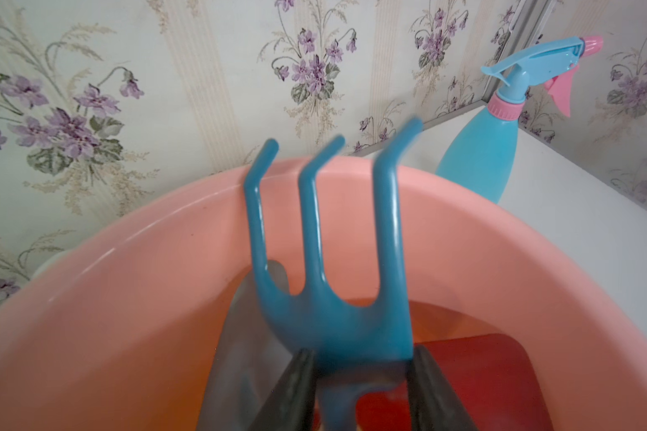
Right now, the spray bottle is twenty-six centimetres from the gripper tips.
